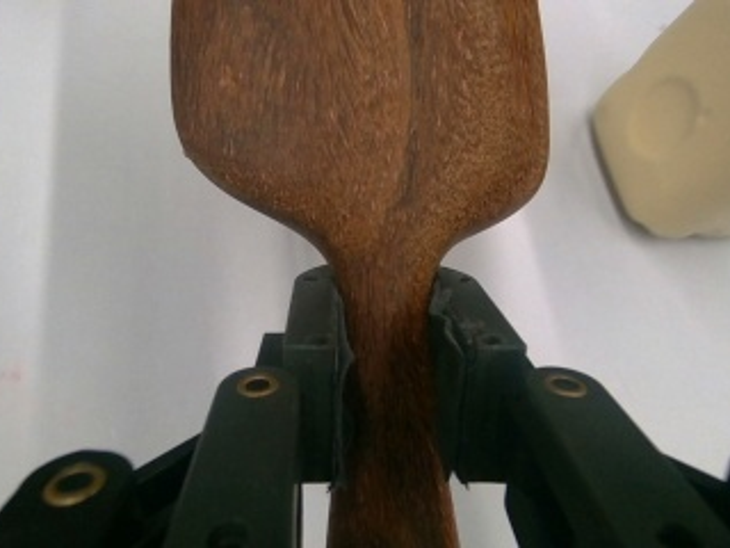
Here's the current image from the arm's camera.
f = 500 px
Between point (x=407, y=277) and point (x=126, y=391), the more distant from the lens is point (x=126, y=391).
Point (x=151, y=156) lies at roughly 0.194 metres from the camera.
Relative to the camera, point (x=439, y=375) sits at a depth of 0.082 metres.
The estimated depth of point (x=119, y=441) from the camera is 0.157 metres.
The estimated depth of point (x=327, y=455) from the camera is 0.069 metres.
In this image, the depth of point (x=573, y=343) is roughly 0.214 metres.
